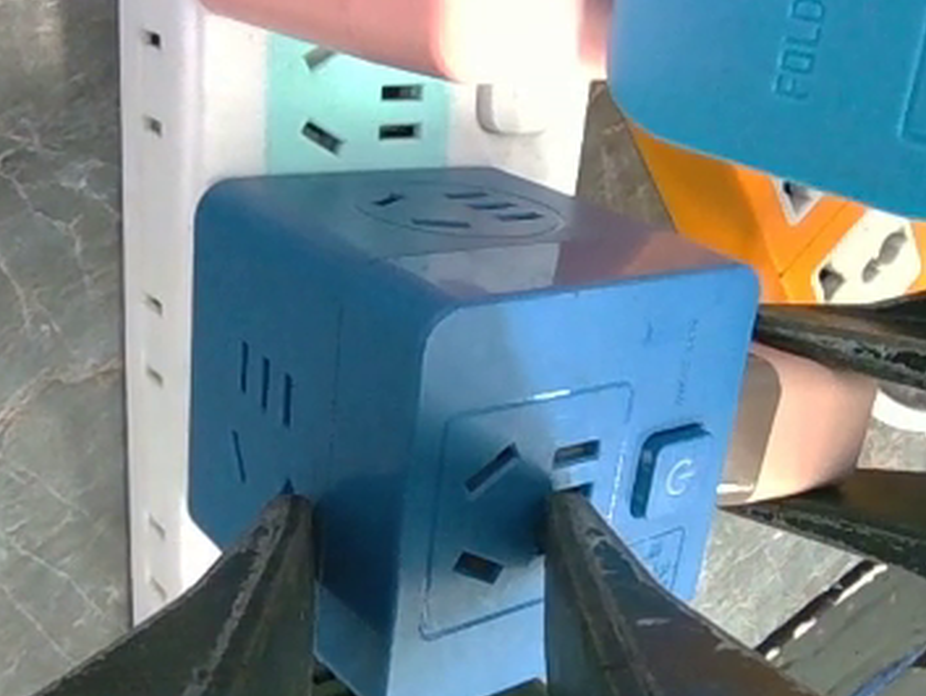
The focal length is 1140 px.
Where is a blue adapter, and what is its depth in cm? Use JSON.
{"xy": [474, 344], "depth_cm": 12.9}
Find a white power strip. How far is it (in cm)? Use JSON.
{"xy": [197, 56], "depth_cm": 16.0}
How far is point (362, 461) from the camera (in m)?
0.137
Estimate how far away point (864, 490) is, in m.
0.215
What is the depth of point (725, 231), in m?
0.258
